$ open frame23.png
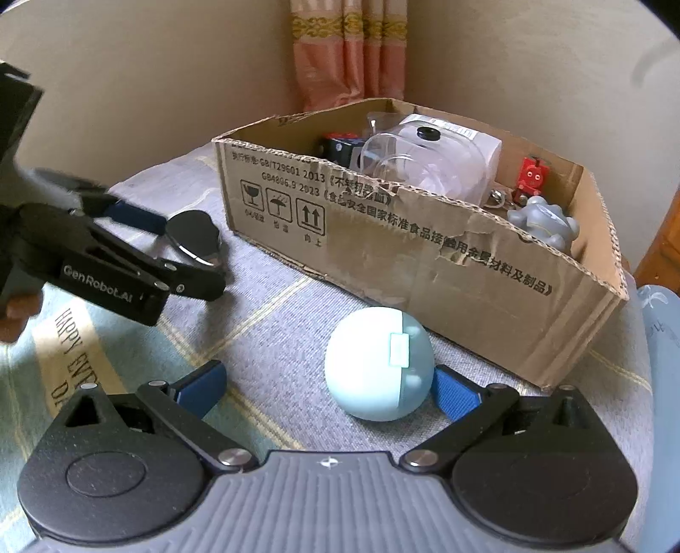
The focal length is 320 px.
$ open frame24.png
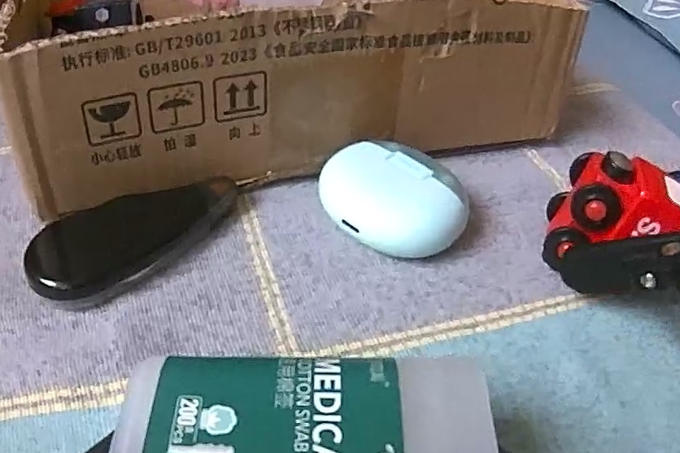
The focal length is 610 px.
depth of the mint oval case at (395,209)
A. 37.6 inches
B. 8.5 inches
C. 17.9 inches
B
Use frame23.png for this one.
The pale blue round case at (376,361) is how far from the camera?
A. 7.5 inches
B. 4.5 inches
B
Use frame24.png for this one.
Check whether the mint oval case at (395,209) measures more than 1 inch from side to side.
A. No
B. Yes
B
